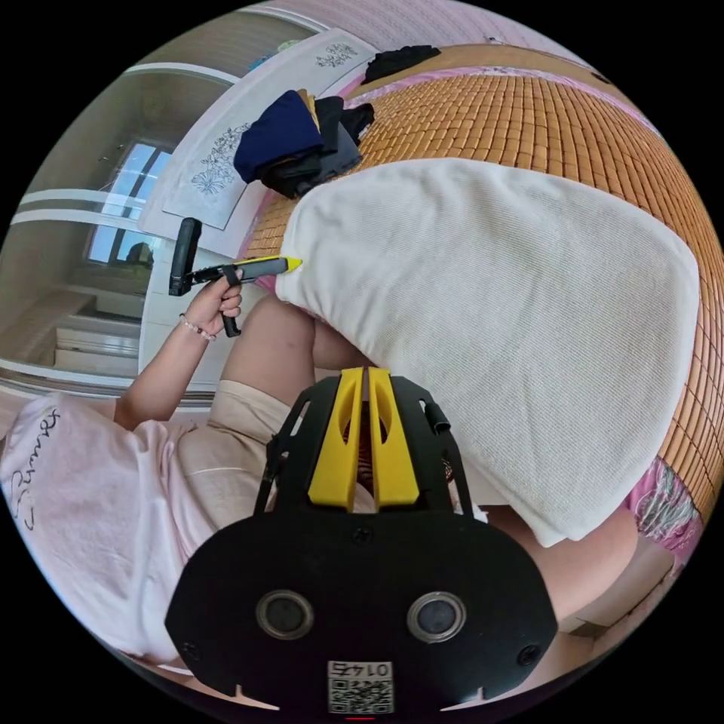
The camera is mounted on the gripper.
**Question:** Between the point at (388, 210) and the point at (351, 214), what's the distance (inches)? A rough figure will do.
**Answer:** Roughly 2 in.

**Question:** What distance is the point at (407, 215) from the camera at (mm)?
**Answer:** Roughly 200 mm.

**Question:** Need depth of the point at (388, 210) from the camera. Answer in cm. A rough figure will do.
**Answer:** Roughly 21 cm.

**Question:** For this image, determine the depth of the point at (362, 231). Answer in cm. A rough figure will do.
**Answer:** Roughly 24 cm.

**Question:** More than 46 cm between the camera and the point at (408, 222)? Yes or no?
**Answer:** No.

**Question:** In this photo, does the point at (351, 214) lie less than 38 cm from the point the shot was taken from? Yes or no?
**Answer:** Yes.

